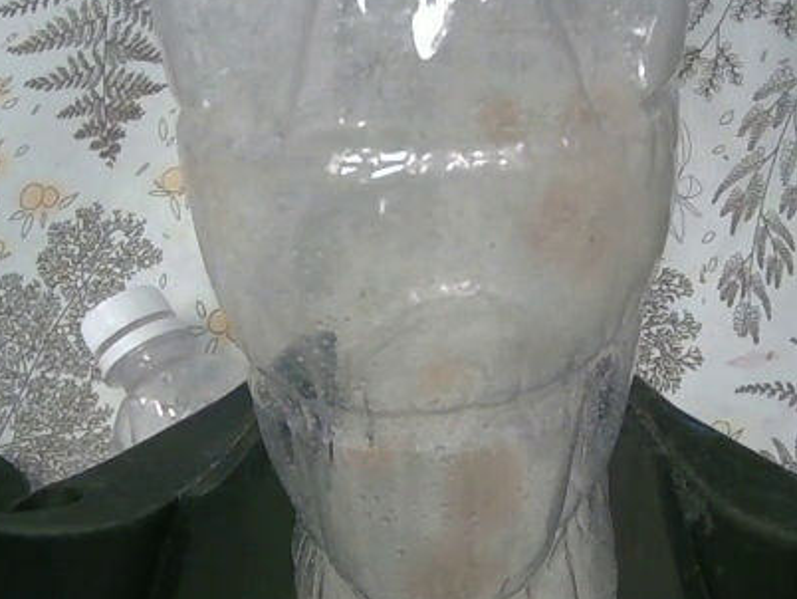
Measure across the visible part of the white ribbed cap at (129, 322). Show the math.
True size ≈ 2.9 cm
Edges: (89, 346), (168, 300)
Size in pixels = √((168 − 89)² + (346 − 300)²) = 91 px
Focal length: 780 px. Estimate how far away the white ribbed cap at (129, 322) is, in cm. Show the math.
Depth = focal length × true size / size in pixels = 780 × 2.9 / 91 = 24.9 cm
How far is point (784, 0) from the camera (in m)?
0.304
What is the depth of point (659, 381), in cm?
28.7
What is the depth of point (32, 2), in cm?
32.7
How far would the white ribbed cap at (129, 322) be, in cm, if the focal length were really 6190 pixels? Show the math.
Depth = focal length × true size / size in pixels = 6190 × 2.9 / 91 = 197.3 cm
